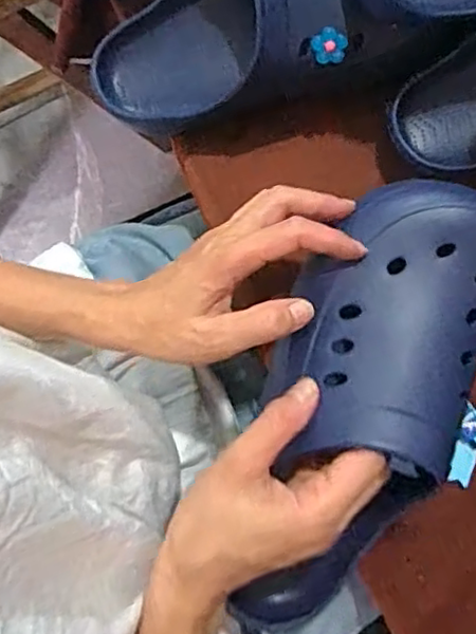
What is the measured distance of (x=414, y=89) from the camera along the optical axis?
46.2cm

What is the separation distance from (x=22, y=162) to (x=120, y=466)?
0.957 meters

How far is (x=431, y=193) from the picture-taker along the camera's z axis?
0.392 metres

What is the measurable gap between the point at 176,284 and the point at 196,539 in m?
0.128

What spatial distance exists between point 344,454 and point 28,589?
152 mm

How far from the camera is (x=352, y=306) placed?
1.278 ft

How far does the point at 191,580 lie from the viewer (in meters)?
0.366

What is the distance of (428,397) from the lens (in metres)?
0.372

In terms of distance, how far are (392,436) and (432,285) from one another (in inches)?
3.43

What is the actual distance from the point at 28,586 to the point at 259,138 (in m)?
0.333

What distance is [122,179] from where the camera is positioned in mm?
1231

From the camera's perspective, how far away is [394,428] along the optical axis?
0.362 m

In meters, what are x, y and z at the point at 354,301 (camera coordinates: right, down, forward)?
(0.070, -0.011, 0.389)

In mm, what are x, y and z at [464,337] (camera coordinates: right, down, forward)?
(133, 10, 384)

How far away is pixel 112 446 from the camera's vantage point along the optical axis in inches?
15.26

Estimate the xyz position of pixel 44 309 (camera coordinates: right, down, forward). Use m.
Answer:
(-0.108, -0.010, 0.405)

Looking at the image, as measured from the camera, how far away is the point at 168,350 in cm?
38.3

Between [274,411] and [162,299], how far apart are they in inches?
3.45
